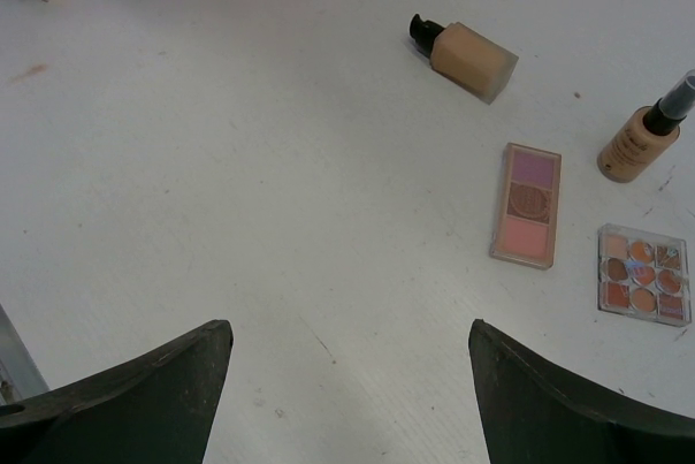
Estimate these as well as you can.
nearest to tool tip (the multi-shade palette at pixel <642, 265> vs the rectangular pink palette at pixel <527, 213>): The rectangular pink palette.
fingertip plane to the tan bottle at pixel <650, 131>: 21.8 centimeters.
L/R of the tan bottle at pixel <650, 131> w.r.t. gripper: Right.
